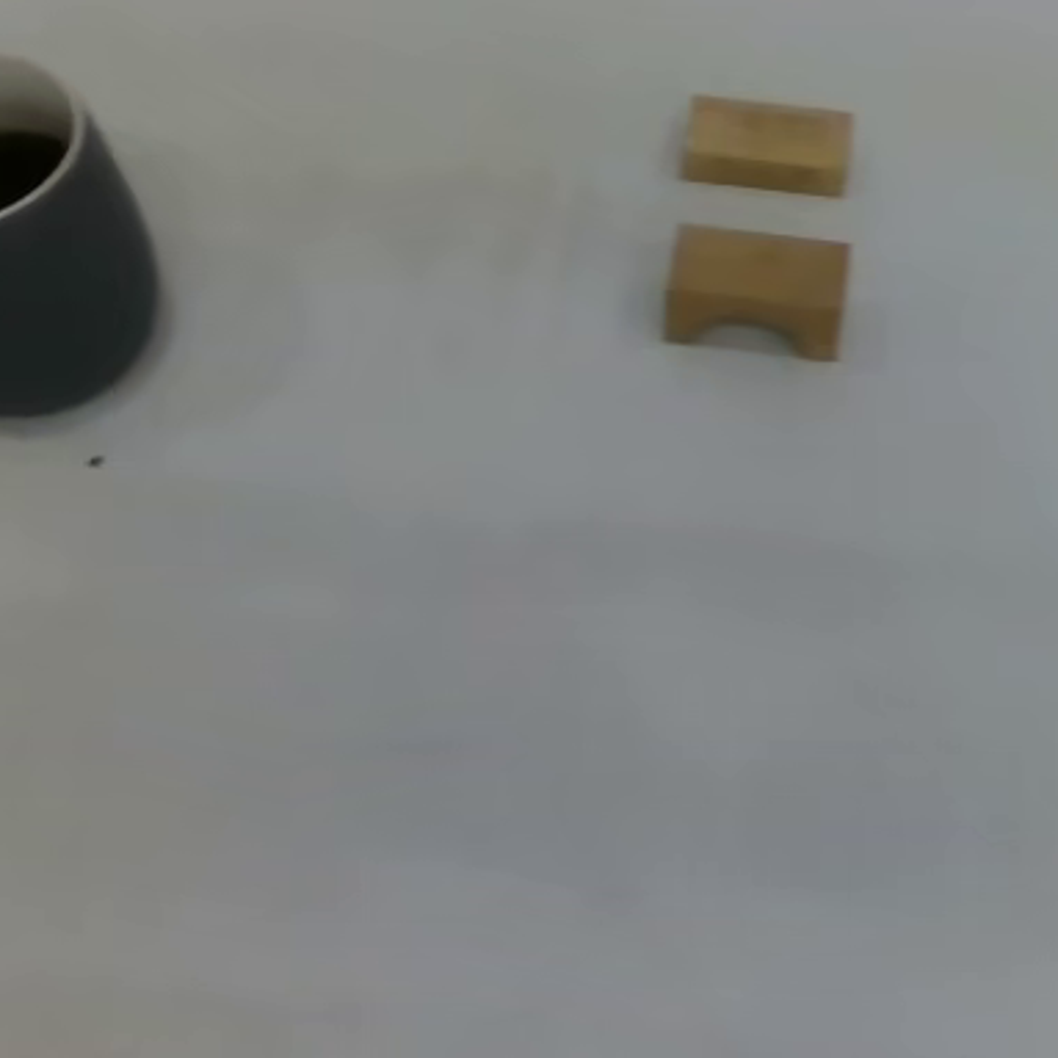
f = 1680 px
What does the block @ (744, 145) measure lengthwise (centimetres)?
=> 6.0cm
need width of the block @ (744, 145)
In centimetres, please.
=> 3.3cm
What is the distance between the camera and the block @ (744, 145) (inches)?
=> 24.4in
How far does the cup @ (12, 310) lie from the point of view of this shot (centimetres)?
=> 52.0cm
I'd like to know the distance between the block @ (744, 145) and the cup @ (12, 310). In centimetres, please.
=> 26.5cm
